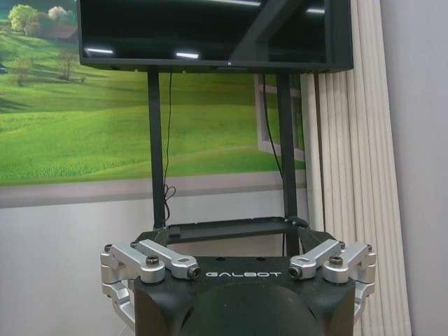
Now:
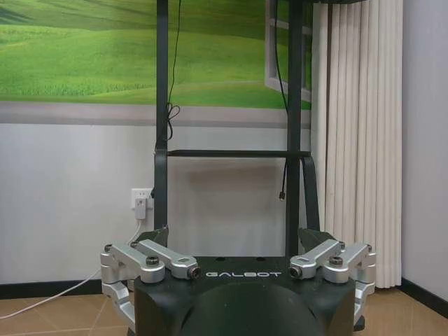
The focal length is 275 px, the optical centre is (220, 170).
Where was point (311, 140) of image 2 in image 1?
[307, 200]
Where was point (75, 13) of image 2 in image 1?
[70, 97]
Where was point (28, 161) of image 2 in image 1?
[28, 243]
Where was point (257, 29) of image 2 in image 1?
[247, 96]
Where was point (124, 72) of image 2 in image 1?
[120, 148]
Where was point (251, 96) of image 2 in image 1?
[246, 161]
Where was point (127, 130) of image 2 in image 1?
[125, 205]
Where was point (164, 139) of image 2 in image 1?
[162, 220]
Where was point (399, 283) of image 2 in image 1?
out of view
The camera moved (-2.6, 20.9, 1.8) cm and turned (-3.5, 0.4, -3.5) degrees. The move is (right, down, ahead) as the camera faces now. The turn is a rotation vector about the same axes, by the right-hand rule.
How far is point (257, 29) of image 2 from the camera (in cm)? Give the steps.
In image 1: (247, 96)
Lens distortion: small
Corrected for the turn = (247, 96) rotated by (3.5, -0.4, 3.5) degrees = (251, 80)
Shift in y = 80 - 29 = 51 px
Pixels from centre = 80 - 170 = -90 px
Depth = (focal length * move down - pixels from centre * move ahead) / shift = (275 * 20.9 - (-90) * 1.8) / 51 = (5747.5 - (-162)) / 51 = 5909.5 / 51 = 115.9 cm
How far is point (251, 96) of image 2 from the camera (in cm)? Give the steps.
In image 1: (246, 161)
Lens distortion: small
Corrected for the turn = (246, 161) rotated by (3.5, -0.4, 3.5) degrees = (245, 146)
Shift in y = 146 - 96 = 50 px
Pixels from centre = 146 - 170 = -24 px
Depth = (focal length * move down - pixels from centre * move ahead) / shift = (275 * 20.9 - (-24) * 1.8) / 50 = (5747.5 - (-43.2)) / 50 = 5790.7 / 50 = 115.8 cm
